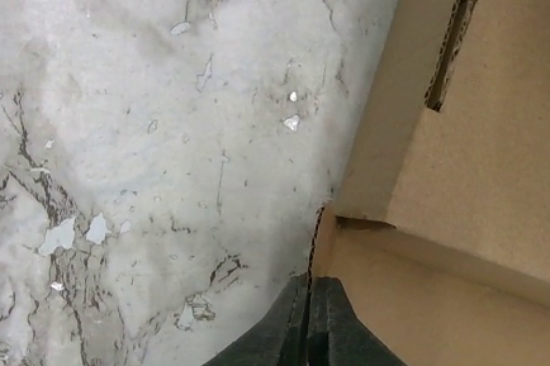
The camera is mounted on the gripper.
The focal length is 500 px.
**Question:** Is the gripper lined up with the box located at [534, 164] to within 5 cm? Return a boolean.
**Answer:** false

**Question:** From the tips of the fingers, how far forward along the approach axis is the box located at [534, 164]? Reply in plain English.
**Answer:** The box located at [534, 164] lies ahead of the gripper tips, along the gripper axis, by 1.1 cm.

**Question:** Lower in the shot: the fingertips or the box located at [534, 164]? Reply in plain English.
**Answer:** The fingertips are lower in the shot.

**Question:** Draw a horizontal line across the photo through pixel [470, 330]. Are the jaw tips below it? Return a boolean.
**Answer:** False.

